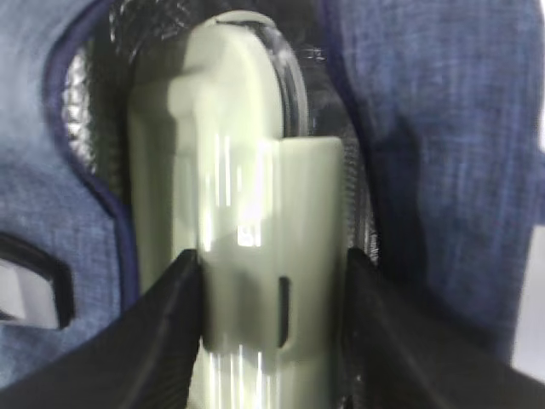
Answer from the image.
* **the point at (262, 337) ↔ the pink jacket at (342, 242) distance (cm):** Pink jacket not found
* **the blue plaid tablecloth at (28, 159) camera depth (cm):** Not in frame
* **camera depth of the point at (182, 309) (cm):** 8.9
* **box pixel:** (239, 221)
